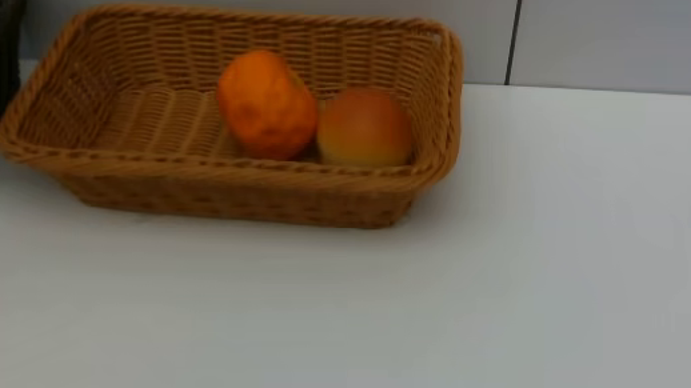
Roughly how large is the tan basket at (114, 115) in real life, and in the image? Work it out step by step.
Real span ~ 29.4 cm
Opposite edges: (11, 104), (459, 126)
Span in pixels = sqrt((459 - 11)**2 + (126 - 104)**2) = 449 px
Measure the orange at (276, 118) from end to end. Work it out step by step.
Real span ~ 7.3 cm
Opposite edges: (232, 63), (301, 149)
Span in pixels = sqrt((301 - 232)**2 + (149 - 63)**2) = 110 px
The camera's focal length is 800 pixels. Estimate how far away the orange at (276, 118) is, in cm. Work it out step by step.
Depth = focal length * real span / span in pixels = 800 * 7.3 / 110 = 53.1 cm
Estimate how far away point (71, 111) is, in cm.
58.1
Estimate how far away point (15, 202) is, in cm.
57.4
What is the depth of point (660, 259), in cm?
52.0
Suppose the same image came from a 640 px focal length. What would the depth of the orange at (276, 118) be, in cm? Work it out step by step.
Depth = focal length * real span / span in pixels = 640 * 7.3 / 110 = 42.5 cm
